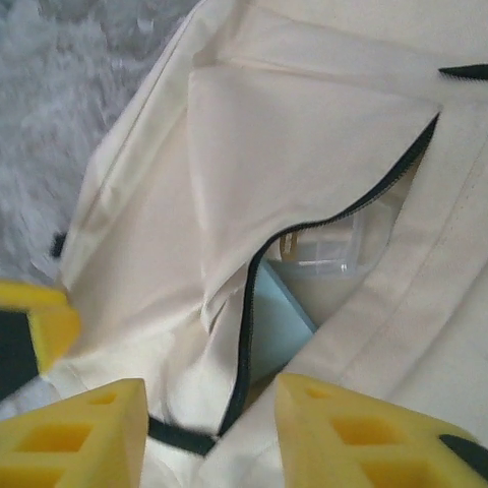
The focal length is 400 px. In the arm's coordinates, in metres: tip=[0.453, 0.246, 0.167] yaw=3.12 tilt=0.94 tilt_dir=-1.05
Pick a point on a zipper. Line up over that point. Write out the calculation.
Zipper: pixel (199, 442)
Going straight down, the gripper lands at: (346, 383)
Gap right in the picture: about -0.056 m
Gap up in the picture: about -0.023 m
Picture right, in the arm's axes = (cos(yaw), sin(yaw)) = (cos(3.12), sin(3.12)) = (-1.000, 0.022)
Picture up, in the arm's axes = (-sin(yaw), cos(yaw)) = (-0.022, -1.000)
Move = gap right * picture right + gap up * picture up = -0.056 * (-1.000, 0.022) + (-0.023) * (-0.022, -1.000) = (0.057, 0.022) m
New position = tip + move = (0.453, 0.246) + (0.057, 0.022) = (0.510, 0.268) m
Length of the move = sqrt(0.057^2 + 0.022^2) = 0.061 m
Lined up already (within 0.02 m)? 0.061 >= 0.02, so no
